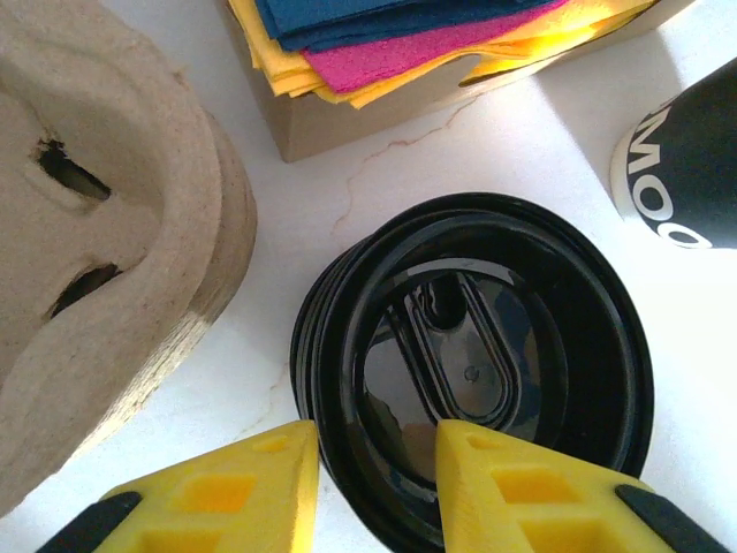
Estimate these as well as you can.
closer one (the point at (457, 482), the point at (252, 340)): The point at (457, 482).
depth to the point at (548, 304): 132 mm.
further back: the point at (190, 234) or the point at (519, 339): The point at (519, 339).
proximity winner the point at (597, 100) vs the point at (323, 126): The point at (323, 126).
d(the point at (597, 100), the point at (190, 234)): 196 mm.
distance from the point at (457, 482) to the point at (519, 339): 70 mm.
